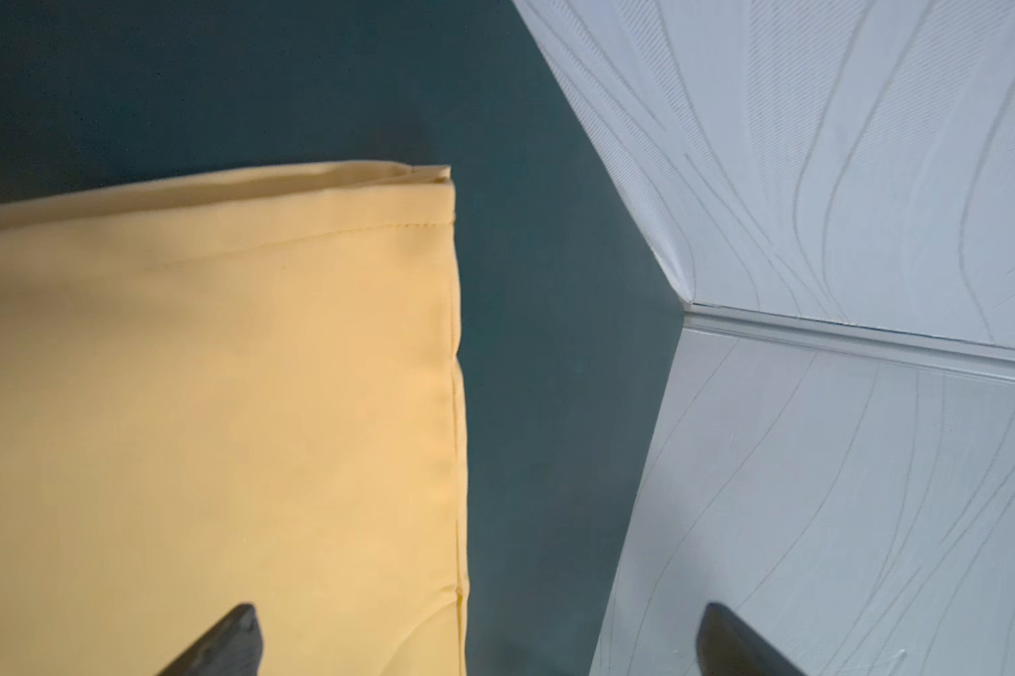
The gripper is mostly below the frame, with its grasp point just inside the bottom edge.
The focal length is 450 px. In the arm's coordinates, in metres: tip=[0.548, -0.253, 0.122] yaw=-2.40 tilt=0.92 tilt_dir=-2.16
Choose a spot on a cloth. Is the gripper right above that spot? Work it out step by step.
Cloth: pixel (157, 417)
Spot straight below the gripper: (228, 481)
Gap right in the image ≈ -0.017 m
Gap up in the image ≈ 0.028 m
Image right, in the arm's axes = (cos(yaw), sin(yaw)) = (cos(-2.40), sin(-2.40)) = (-0.737, -0.675)
Image up, in the arm's axes = (-sin(yaw), cos(yaw)) = (0.675, -0.737)
Move = gap right × image right + gap up × image up = -0.017 × (-0.737, -0.675) + 0.028 × (0.675, -0.737) = (0.031, -0.009) m
New position = tip + move = (0.548, -0.253) + (0.031, -0.009) = (0.579, -0.262) m
Distance to move = √(0.031² + (-0.009)²) = 0.032 m
Lined up (within 0.02 m)? 0.032 ≥ 0.02, so no
